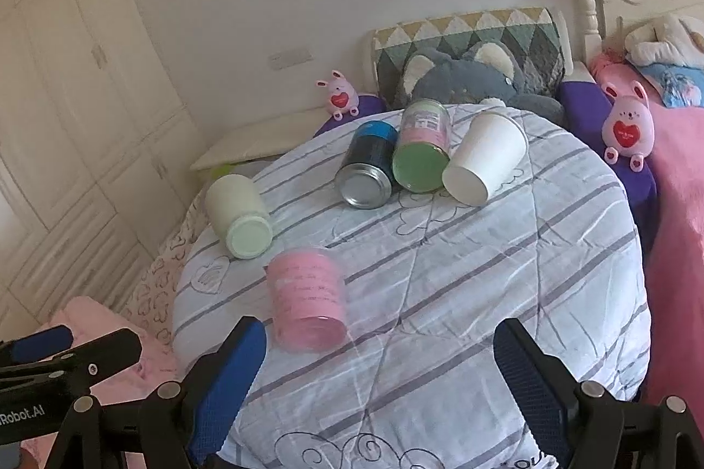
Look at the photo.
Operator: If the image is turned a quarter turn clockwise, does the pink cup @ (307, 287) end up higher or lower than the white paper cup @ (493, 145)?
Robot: higher
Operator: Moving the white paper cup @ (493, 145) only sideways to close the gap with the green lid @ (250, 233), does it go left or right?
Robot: left
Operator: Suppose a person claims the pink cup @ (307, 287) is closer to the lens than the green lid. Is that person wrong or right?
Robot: right
